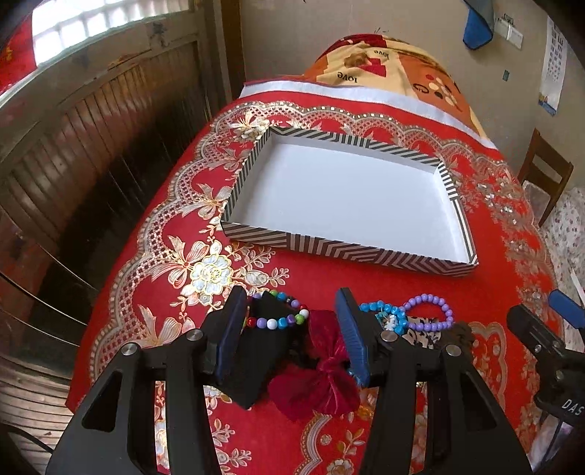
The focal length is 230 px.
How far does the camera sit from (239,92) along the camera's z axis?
28.48 inches

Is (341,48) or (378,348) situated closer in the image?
(378,348)

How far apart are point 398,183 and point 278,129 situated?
22.8 cm

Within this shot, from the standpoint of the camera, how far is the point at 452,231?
11.42 inches

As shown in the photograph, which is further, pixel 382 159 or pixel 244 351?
pixel 382 159

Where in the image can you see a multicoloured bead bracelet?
[278, 322]

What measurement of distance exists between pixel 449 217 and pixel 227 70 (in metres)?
0.781

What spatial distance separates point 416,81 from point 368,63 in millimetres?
150

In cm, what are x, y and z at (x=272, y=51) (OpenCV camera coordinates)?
(-6.9, -66.6, 61.6)

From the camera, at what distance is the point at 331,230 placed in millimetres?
287

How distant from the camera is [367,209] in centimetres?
30.8

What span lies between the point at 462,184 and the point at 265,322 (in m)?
0.452

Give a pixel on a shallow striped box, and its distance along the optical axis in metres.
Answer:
[341, 252], 0.247 metres

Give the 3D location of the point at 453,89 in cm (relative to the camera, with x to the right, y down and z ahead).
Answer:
(52.0, -47.8, 47.9)

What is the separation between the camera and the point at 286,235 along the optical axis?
9.44 inches

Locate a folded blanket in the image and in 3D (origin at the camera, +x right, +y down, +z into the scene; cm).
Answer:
(385,67), at (25.1, -45.7, 45.0)

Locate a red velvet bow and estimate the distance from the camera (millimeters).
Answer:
[322,374], 173 millimeters

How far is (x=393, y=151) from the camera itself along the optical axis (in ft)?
1.177

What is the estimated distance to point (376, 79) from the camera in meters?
0.442

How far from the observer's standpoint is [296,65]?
655 mm

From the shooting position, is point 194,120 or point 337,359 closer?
point 337,359
